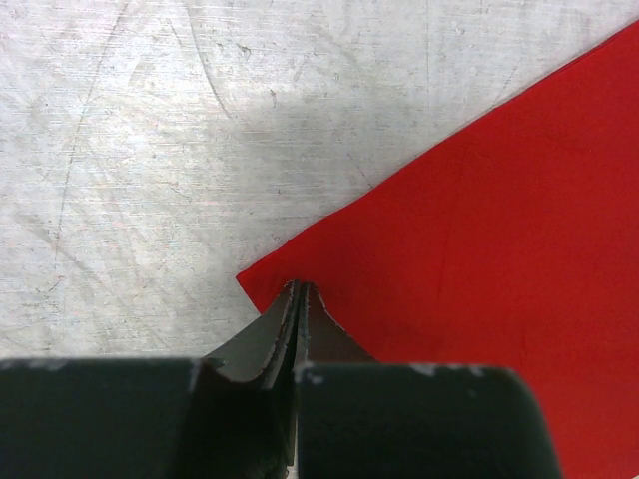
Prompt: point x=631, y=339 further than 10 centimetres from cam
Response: Yes.

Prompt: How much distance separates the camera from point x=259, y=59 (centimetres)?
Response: I'd estimate 13.1 centimetres.

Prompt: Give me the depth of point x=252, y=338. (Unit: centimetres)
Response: Point x=252, y=338 sits about 8.9 centimetres away.

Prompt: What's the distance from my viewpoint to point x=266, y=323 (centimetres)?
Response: About 9.9 centimetres.

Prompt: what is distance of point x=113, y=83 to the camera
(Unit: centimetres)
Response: It's 12.7 centimetres away.

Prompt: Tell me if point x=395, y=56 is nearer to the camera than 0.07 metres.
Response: No.

